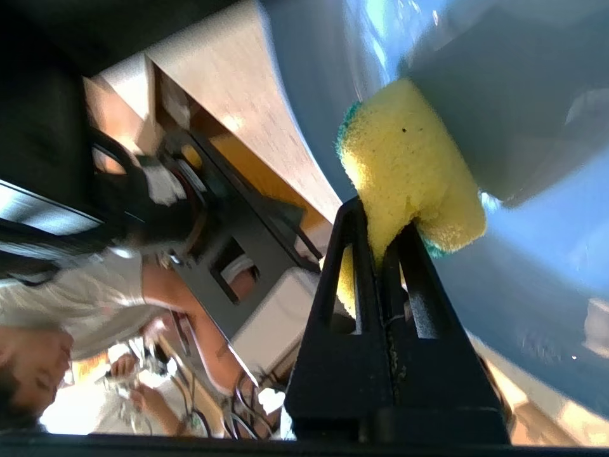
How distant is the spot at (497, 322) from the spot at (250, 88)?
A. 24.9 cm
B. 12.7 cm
A.
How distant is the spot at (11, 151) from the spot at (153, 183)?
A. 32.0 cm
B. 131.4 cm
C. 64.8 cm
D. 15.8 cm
A.
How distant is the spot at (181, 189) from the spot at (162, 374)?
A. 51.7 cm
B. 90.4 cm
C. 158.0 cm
C.
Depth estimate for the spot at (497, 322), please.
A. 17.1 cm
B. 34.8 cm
A.
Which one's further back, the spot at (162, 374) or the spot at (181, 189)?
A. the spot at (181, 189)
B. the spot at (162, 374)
B.
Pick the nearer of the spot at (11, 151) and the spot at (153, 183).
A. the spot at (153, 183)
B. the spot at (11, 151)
B.
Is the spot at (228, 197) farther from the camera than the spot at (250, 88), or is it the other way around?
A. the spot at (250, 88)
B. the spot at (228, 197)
B.
